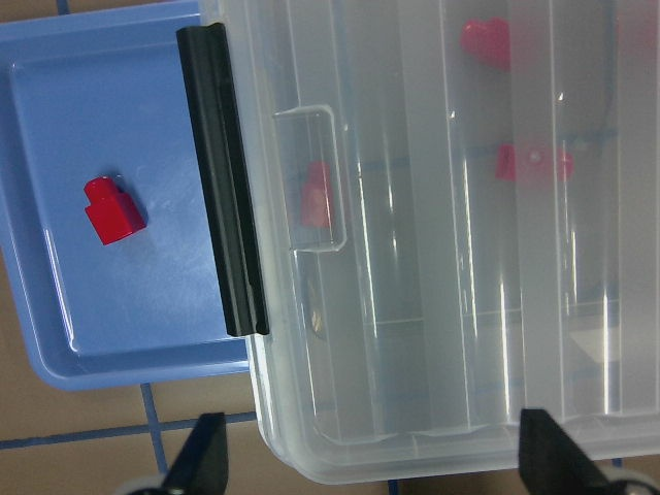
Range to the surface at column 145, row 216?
That's 449 millimeters.
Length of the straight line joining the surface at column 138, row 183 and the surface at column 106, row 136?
50 millimeters
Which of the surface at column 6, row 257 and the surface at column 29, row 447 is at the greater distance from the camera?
The surface at column 29, row 447 is further.
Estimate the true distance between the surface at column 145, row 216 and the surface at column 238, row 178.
It comes to 222 millimeters.
